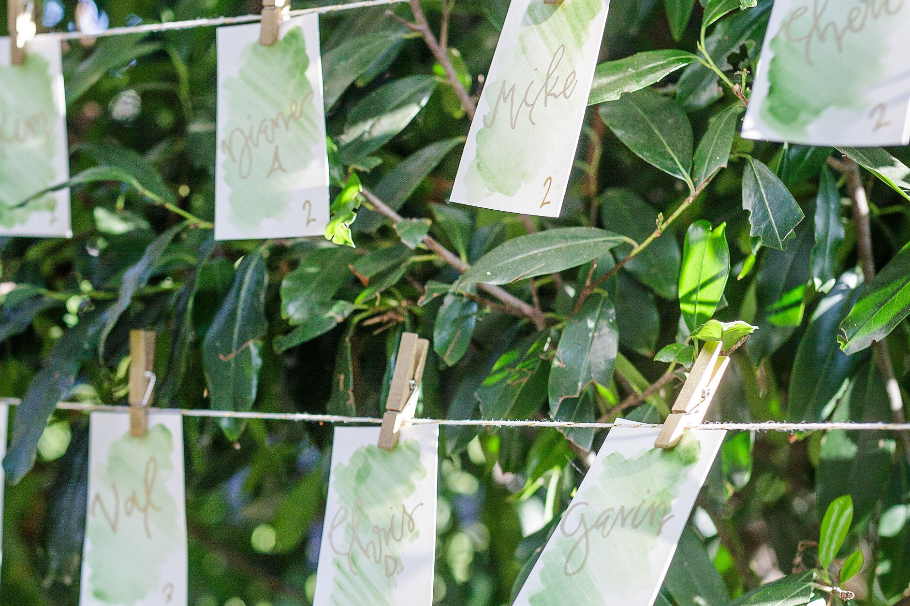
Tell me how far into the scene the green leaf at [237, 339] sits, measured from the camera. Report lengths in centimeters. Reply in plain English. From the viewpoint of this photo, the green leaf at [237, 339] is 65.2 cm away.
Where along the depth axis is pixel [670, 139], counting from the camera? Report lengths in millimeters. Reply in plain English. Measured from the camera, pixel [670, 139] is 581 mm away.
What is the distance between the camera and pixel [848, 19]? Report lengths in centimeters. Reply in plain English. Seen from the camera, pixel [848, 19] lies at a depth of 50.8 cm.
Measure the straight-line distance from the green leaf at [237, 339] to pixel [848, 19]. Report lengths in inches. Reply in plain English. The distance of the green leaf at [237, 339] from pixel [848, 19] is about 10.3 in.
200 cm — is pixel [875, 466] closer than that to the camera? Yes
